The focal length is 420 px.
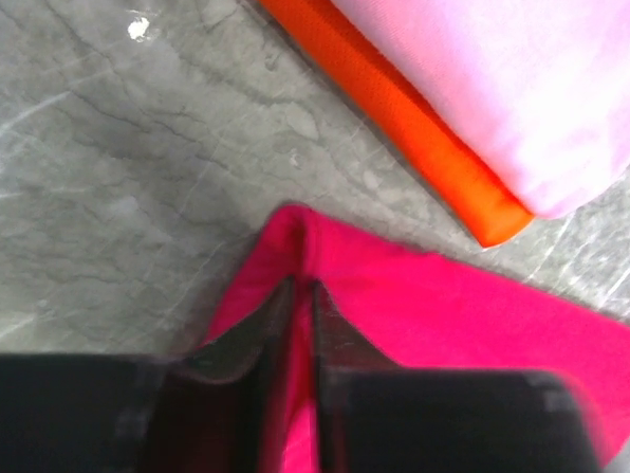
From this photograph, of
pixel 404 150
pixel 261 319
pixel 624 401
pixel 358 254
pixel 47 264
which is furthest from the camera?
pixel 624 401

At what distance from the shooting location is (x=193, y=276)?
0.149 m

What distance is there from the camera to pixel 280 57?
0.130 meters

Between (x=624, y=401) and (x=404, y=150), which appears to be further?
(x=624, y=401)

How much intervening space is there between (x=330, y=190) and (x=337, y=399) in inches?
5.18

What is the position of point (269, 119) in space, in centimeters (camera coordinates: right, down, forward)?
(-1.5, -3.9, 13.7)

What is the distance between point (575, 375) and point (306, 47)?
1.179ft

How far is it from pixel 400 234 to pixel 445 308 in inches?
2.45

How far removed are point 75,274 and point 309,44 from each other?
100 millimetres

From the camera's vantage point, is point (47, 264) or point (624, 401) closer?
point (47, 264)

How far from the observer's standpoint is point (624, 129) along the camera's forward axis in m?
0.161

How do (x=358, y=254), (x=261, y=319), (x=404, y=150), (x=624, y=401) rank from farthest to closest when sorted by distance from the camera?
(x=624, y=401), (x=358, y=254), (x=404, y=150), (x=261, y=319)

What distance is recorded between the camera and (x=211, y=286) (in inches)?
6.04

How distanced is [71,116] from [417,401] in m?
0.117

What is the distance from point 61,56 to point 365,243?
0.122 m

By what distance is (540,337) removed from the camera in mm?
287

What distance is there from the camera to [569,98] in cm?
14.1

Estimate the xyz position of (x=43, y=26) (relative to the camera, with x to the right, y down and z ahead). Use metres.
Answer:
(-0.066, -0.051, 0.100)

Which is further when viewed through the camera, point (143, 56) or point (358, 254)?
point (358, 254)

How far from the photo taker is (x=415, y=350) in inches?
8.92

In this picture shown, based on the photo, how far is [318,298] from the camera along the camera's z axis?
0.121m

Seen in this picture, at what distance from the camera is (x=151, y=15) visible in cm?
10.9

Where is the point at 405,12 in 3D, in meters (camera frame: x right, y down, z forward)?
(0.022, -0.055, 0.100)
